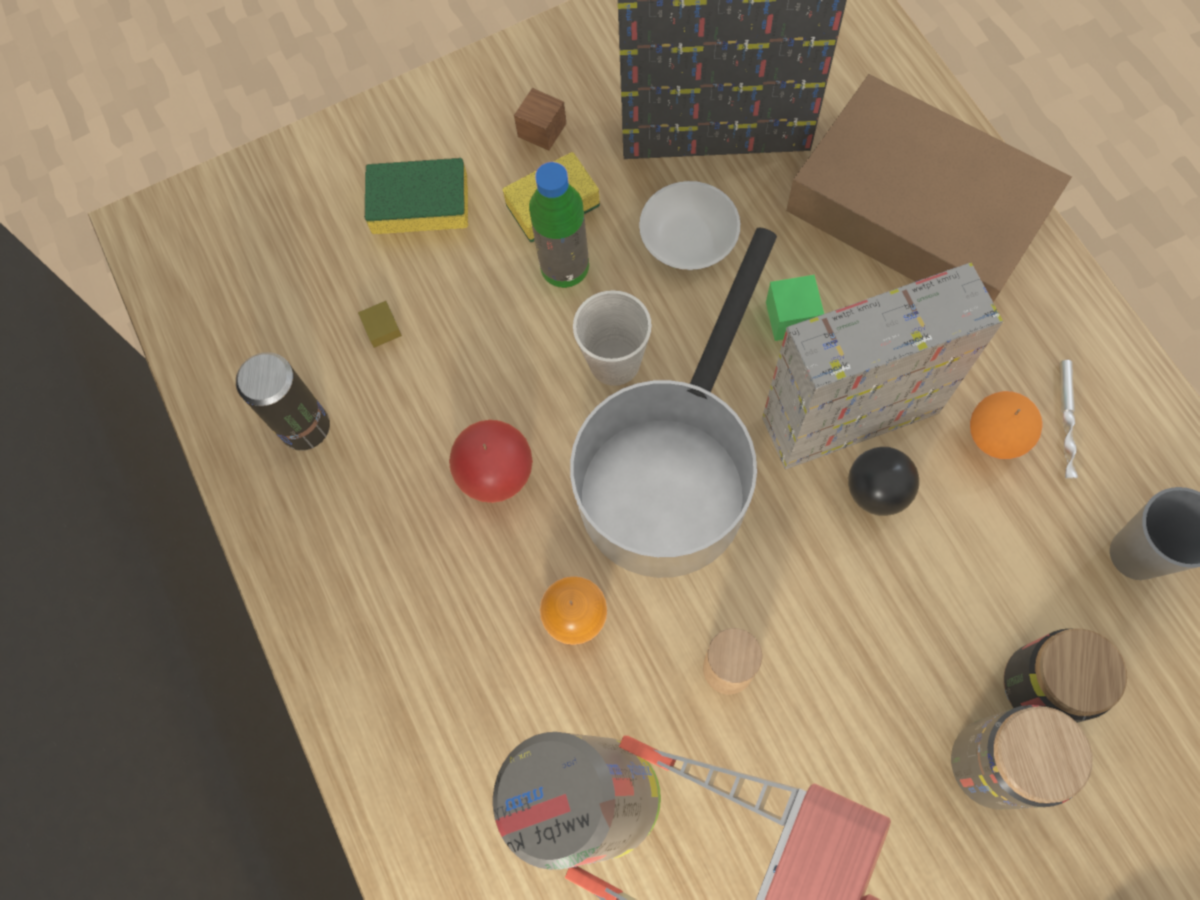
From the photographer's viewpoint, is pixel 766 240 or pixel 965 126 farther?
pixel 965 126

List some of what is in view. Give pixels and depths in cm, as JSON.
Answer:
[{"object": "bottle", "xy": [559, 227], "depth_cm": 105.1}, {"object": "cup", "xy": [1165, 531], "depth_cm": 102.7}]

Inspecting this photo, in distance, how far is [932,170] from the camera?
112.2 centimetres

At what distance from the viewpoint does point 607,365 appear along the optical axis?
1054mm

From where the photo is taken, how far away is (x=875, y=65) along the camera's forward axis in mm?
1241

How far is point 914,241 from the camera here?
109.6 cm

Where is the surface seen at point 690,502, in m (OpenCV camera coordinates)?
(0.089, 0.052, 1.077)

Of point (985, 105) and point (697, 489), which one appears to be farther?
point (985, 105)

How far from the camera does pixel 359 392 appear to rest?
1.14m

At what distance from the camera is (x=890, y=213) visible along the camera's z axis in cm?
110.8

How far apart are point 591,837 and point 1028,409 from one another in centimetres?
61.9

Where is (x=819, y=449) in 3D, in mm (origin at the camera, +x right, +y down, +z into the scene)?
(214, 0, 1063)

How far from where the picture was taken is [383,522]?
1088 millimetres

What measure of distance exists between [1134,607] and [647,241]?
59.8 centimetres

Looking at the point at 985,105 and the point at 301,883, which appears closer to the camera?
the point at 301,883

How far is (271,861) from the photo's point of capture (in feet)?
3.43

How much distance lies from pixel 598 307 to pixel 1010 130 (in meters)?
1.32

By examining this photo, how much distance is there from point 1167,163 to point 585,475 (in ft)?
4.94
